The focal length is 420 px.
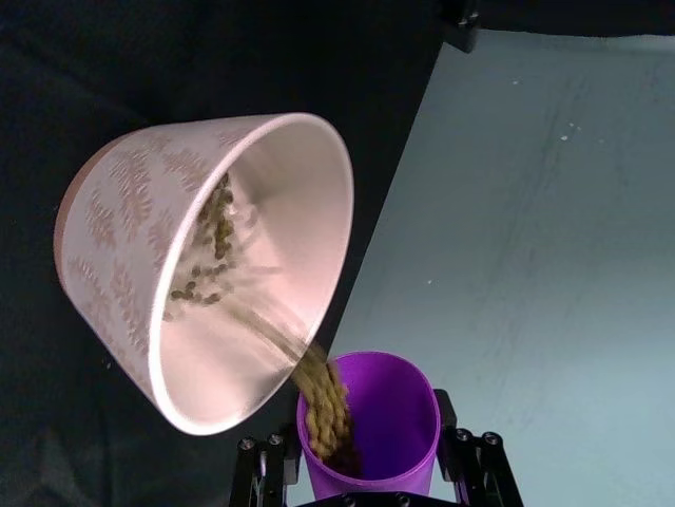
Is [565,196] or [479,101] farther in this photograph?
[479,101]

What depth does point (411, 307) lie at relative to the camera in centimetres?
77.3

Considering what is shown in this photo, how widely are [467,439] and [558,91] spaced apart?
2.595 ft

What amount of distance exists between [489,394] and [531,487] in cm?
15.2

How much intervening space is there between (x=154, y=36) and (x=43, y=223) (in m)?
0.089

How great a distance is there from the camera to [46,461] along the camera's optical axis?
19.4cm

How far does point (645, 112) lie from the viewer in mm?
696

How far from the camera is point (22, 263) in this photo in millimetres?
155

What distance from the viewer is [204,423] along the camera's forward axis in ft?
0.516

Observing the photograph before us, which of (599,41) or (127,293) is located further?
(599,41)

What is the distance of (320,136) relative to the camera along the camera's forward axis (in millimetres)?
174

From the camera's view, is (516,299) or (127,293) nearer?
(127,293)

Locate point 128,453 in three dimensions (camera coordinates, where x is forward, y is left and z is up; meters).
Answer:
(0.243, 0.123, -0.118)

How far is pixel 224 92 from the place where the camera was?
0.717 feet

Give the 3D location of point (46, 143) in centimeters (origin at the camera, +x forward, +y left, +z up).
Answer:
(14.9, 10.5, 4.0)

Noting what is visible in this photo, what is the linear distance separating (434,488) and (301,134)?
2.380 feet

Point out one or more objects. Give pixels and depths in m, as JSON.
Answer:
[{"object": "patterned bowl", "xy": [111, 238], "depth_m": 0.131}, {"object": "cup", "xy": [382, 415], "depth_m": 0.166}]

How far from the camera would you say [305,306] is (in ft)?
0.762
